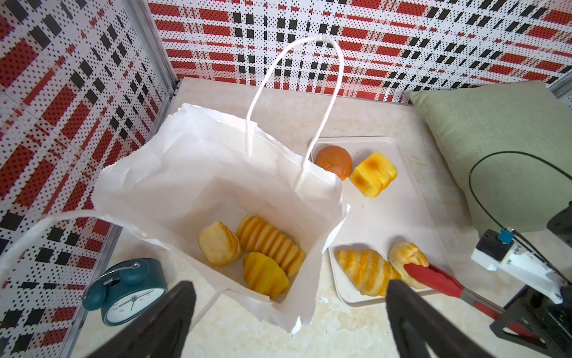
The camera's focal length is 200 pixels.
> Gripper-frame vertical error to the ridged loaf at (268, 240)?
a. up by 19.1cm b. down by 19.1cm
b
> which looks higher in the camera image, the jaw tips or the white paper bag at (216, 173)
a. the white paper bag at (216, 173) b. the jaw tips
a
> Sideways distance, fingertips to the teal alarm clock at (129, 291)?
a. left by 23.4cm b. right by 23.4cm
a
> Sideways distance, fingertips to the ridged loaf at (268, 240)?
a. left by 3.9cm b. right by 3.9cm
a
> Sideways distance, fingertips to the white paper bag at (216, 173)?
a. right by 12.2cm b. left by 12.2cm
b
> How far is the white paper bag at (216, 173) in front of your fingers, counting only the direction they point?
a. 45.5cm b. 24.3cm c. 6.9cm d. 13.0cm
b
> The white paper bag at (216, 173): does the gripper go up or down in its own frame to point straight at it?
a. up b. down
b
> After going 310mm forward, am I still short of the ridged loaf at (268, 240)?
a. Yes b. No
b
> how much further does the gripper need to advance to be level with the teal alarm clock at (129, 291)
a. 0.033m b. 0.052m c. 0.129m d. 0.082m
c
